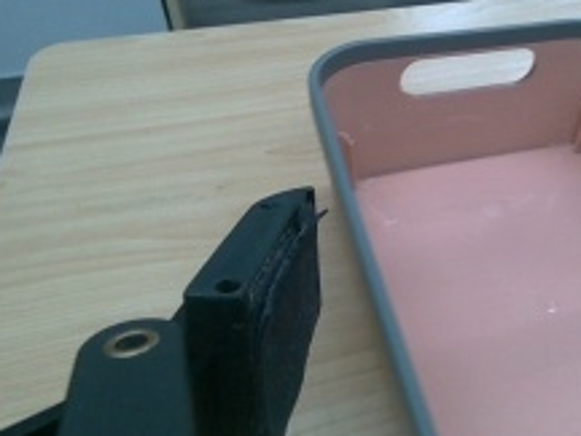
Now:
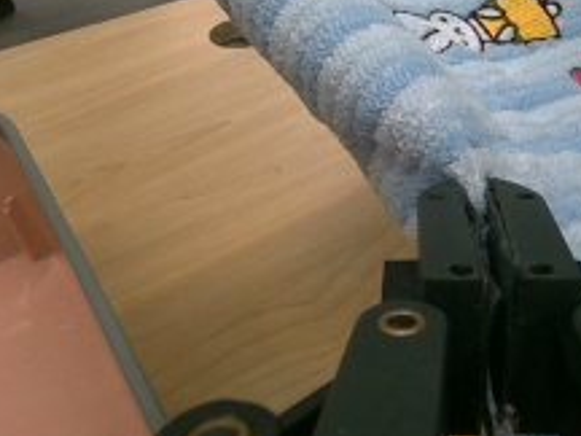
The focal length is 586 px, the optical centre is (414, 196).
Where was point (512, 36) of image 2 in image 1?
out of view
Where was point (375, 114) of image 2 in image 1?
out of view
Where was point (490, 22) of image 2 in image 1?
out of view
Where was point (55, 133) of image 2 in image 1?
hidden
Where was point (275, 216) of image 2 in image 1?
out of view
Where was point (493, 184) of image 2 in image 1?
out of view
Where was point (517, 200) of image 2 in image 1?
out of view
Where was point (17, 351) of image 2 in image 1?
out of view
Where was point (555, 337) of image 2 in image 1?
on the gripper
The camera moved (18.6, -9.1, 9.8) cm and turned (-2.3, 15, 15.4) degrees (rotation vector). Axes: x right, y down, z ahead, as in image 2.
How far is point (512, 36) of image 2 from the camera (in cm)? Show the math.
In image 1: out of view, so can't triangulate
Depth ≈ 18.1 cm
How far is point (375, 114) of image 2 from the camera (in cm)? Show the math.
In image 1: out of view, so can't triangulate
Depth ≈ 12.5 cm
